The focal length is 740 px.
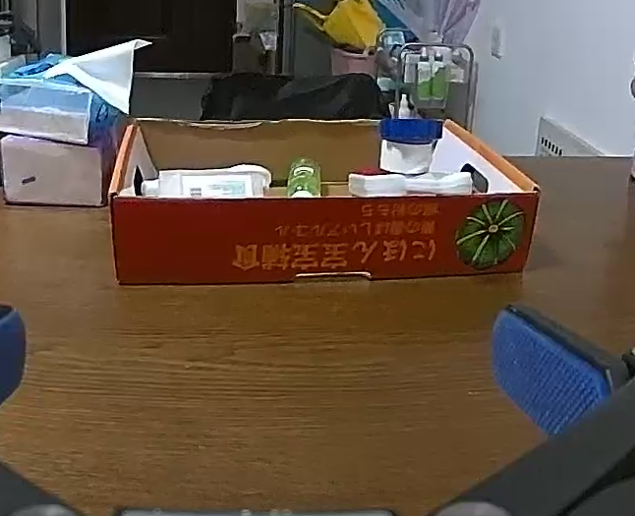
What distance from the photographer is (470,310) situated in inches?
20.97

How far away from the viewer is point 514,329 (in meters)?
0.135

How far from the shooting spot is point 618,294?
55.9cm

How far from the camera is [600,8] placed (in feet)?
4.804

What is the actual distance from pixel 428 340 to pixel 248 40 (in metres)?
4.445

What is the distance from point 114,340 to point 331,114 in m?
1.443

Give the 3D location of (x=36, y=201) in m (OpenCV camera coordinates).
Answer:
(-0.266, -0.048, 0.665)

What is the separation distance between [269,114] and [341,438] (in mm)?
1492

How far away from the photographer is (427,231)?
1.827 feet

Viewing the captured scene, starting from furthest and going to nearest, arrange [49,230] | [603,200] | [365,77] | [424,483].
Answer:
[365,77] > [603,200] > [49,230] > [424,483]

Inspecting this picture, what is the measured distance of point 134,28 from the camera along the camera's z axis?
473.8 centimetres

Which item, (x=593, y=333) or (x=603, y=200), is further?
(x=603, y=200)

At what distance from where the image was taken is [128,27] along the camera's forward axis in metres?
4.721

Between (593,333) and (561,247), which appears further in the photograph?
(561,247)

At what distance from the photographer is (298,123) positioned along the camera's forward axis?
73.6cm

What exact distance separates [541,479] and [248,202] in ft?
1.501

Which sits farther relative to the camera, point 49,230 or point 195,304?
point 49,230

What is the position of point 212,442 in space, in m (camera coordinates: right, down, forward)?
(-0.054, 0.100, 0.383)

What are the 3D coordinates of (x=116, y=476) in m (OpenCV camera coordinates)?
(-0.098, 0.112, 0.351)

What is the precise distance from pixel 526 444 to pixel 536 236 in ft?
1.010

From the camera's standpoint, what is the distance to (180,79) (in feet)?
15.675

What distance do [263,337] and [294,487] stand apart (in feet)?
0.476

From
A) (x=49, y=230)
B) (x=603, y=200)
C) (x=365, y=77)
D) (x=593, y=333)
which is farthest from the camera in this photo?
(x=365, y=77)
